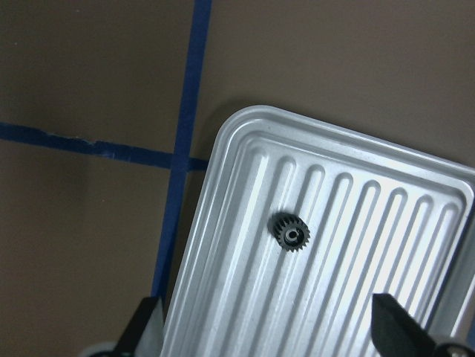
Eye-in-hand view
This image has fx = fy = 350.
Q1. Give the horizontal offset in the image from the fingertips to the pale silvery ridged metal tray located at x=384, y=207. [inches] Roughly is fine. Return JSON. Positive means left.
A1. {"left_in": -3}

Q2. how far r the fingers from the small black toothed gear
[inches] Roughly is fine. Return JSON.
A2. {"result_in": 3}

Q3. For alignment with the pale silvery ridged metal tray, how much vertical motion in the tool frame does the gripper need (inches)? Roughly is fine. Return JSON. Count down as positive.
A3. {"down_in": -1}

